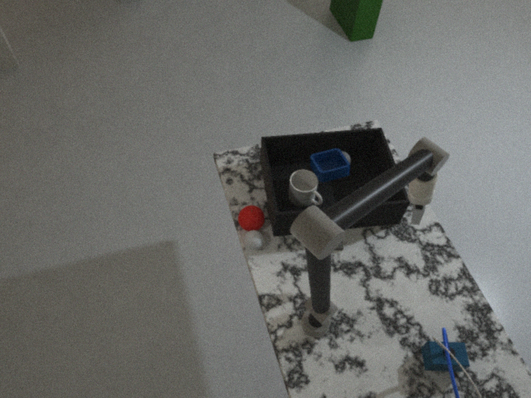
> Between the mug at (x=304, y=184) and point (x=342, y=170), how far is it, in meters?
0.15 metres
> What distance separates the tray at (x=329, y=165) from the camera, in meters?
1.46 metres
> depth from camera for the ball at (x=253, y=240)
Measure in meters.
1.32 metres
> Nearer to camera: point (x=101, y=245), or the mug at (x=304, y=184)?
The mug at (x=304, y=184)
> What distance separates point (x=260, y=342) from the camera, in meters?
1.92 metres
